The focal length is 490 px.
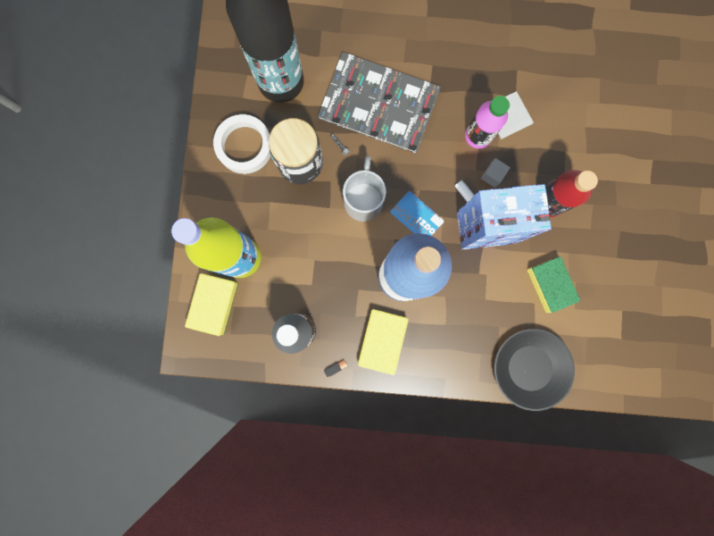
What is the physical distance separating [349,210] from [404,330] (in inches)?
9.14

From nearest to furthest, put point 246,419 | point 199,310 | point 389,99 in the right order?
point 199,310 → point 389,99 → point 246,419

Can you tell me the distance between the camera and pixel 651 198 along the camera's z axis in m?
0.92

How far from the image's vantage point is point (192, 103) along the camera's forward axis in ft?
3.04

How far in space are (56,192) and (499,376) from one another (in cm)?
163.0

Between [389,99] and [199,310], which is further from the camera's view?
[389,99]

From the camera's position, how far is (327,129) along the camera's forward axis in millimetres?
925

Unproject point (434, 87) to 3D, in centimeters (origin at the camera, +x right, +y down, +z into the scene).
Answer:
(14.4, -33.6, 92.3)

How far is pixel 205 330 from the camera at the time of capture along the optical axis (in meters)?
0.86

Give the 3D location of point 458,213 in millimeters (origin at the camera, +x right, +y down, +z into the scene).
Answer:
(185, -100, 900)

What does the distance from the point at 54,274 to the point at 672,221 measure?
71.50 inches

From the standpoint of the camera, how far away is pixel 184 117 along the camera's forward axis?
1.76m

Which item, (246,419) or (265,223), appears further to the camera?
(246,419)

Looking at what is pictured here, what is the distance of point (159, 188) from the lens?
1.74 meters

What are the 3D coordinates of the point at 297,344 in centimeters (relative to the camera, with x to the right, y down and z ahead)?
(-9.1, 11.7, 75.5)

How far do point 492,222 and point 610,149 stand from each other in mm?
363

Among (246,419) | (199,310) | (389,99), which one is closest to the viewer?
(199,310)

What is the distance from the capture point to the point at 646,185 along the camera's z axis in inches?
36.24

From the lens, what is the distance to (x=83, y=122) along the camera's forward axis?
5.758 feet

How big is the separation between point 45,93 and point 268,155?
1.35m

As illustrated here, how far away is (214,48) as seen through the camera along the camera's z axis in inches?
36.85

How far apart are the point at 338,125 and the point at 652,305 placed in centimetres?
66.5
